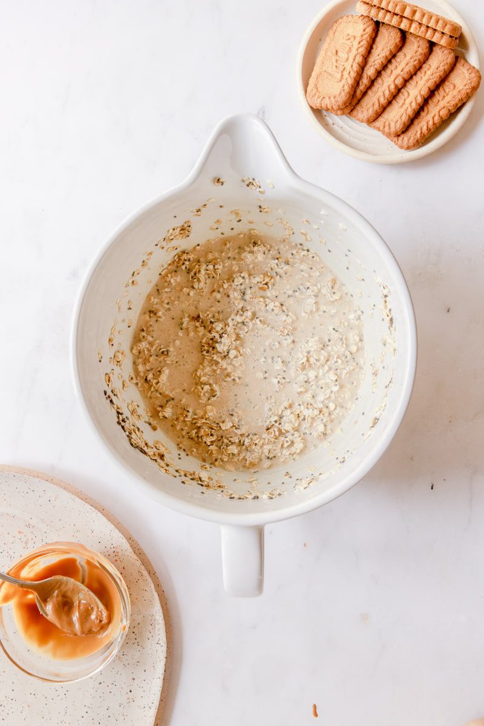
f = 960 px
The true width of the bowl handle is 2.4 cm.
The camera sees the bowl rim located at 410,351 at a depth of 55.3 cm.
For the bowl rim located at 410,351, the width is 20.0 cm.
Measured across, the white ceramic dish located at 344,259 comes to 20.6 cm.
